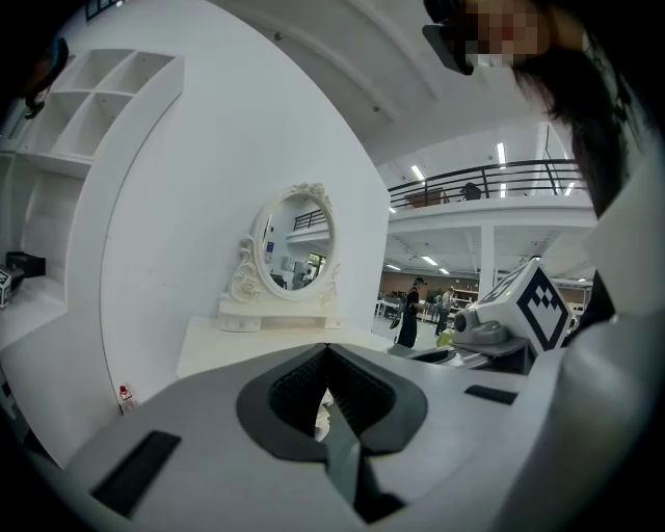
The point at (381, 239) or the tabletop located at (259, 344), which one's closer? tabletop located at (259, 344)
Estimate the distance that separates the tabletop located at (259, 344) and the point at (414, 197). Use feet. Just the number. 13.8
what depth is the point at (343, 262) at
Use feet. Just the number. 3.6
